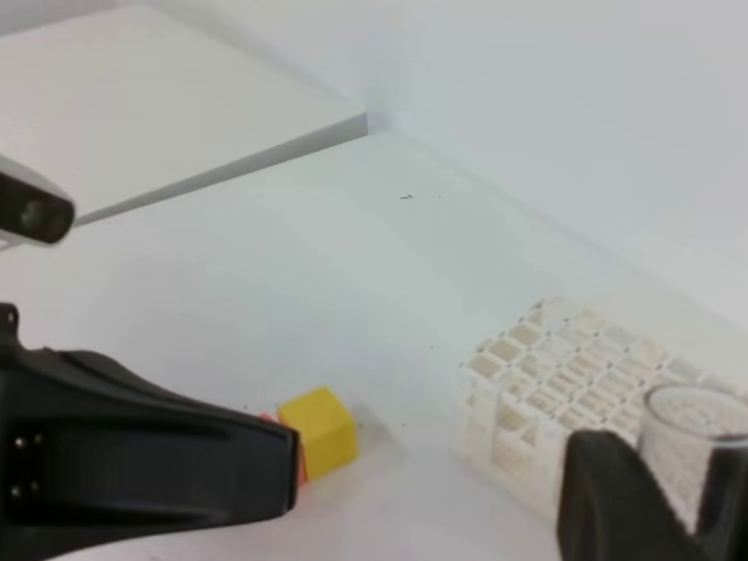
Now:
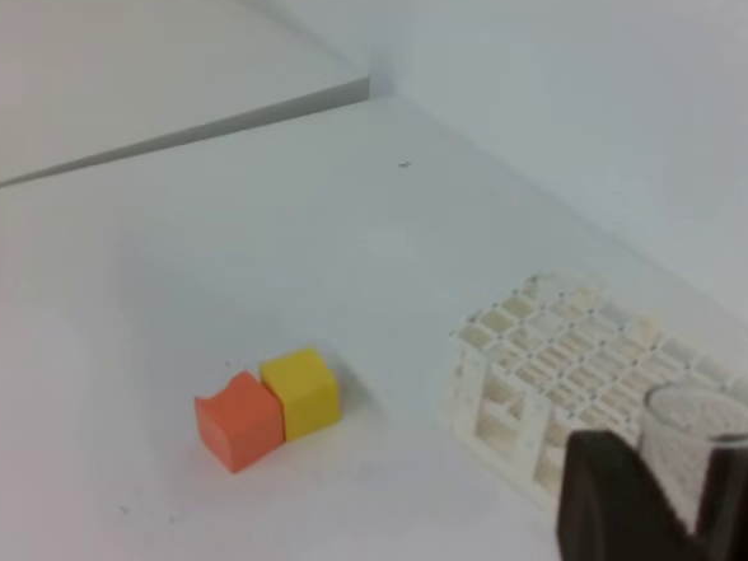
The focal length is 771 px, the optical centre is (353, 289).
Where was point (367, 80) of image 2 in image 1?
[364, 116]
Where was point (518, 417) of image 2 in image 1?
[532, 444]
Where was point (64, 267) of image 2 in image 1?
[81, 321]
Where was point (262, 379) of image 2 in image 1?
[281, 420]
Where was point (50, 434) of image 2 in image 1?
hidden
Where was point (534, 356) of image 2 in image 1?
[544, 382]
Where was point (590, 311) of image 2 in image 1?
[596, 333]
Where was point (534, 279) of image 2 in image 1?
[539, 305]
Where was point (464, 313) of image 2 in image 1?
[474, 341]
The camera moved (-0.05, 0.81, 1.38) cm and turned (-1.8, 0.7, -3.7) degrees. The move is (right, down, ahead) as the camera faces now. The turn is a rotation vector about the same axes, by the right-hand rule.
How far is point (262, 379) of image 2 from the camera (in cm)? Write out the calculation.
In image 1: (281, 420)
Lens distortion: small
Corrected for the turn = (281, 420) rotated by (1.8, -0.7, 3.7) degrees = (264, 390)
Shift in y = 390 − 379 = 11 px
Pixels from centre = 390 − 289 = 101 px
Depth = (focal length × move down − pixels from centre × move ahead) ÷ shift = (771 × 0.81 − 101 × 1.38) ÷ 11 = (624.51 − 139.38) ÷ 11 = 485.13 ÷ 11 = 44.1 cm
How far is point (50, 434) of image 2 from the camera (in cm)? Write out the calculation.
In image 1: hidden, so can't triangulate
Depth by eye ≈ 45.0 cm
